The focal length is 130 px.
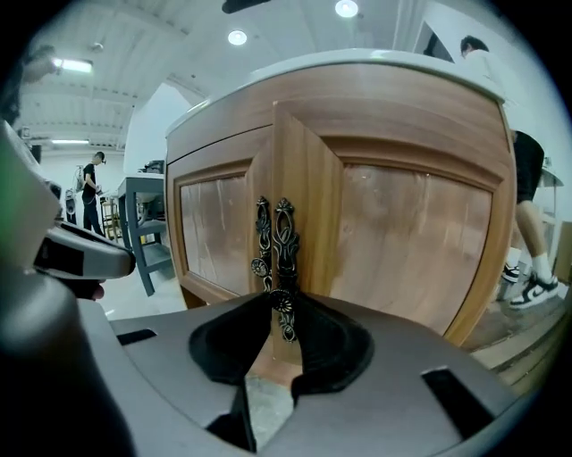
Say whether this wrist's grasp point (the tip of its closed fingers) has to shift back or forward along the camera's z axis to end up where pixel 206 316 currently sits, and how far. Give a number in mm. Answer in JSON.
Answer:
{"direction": "back", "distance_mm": 47}

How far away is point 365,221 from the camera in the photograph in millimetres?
112

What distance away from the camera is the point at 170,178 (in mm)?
221

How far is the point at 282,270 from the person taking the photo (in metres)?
0.10

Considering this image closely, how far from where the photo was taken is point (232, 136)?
0.476 ft

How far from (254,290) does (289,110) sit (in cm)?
21.8

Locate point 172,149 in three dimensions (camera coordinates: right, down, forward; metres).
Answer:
(-0.232, -0.158, 0.207)

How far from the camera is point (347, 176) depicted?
108mm

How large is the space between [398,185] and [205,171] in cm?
23.6

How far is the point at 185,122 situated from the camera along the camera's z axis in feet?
0.59

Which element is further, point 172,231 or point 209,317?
point 172,231

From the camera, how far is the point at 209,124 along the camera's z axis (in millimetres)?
157

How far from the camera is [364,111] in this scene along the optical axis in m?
0.09

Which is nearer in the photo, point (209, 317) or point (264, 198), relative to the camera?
point (209, 317)

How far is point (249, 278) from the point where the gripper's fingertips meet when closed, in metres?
0.08

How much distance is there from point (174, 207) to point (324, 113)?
296 millimetres

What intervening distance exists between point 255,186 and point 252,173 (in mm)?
16

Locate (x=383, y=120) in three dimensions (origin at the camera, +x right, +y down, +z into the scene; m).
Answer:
(0.086, -0.091, 0.083)

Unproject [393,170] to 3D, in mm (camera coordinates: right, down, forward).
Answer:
(95, -49, 94)

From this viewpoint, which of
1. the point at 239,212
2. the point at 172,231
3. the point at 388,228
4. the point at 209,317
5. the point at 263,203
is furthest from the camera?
the point at 172,231

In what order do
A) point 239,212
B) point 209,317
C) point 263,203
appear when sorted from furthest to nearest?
point 239,212, point 263,203, point 209,317

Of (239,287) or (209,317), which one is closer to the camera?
(209,317)

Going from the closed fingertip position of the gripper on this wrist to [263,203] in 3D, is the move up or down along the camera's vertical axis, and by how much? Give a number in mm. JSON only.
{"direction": "up", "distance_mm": 77}

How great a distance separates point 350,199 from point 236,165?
0.436 feet

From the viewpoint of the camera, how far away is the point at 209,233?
0.644 ft

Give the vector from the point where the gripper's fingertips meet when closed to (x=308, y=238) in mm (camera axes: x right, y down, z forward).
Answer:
(27, -43, 2)

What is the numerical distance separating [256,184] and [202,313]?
0.409 ft
